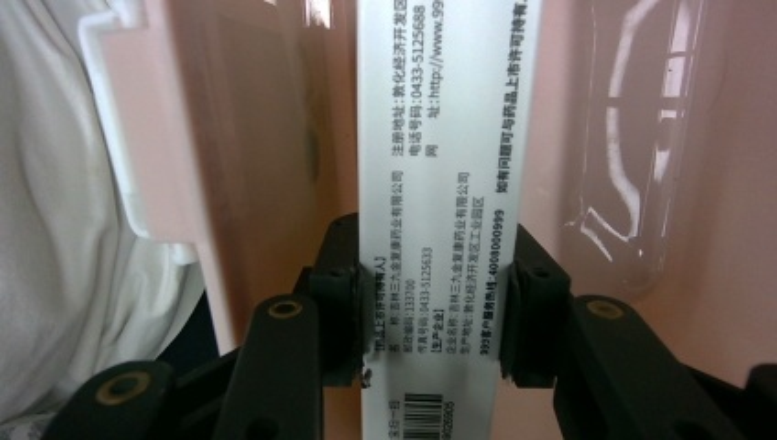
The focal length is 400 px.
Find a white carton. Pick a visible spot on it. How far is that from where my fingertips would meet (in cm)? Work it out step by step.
Where the fingertips would meet: pixel (419, 242), depth ≈ 11.2 cm
White carton: pixel (444, 138), depth ≈ 7.3 cm
Ahead = object depth − fingertip depth = 7.3 − 11.2 = -3.9 cm
Right of the fingertips ≈ 0.1 cm
Down from the fingertips ≈ -2.1 cm
Distance = √(ahead² + right² + down²) = √((-3.9)² + 0.1² + (-2.1)²) = 4.4 cm
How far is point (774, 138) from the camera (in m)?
0.17
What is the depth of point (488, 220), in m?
0.08
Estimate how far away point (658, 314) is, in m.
0.20
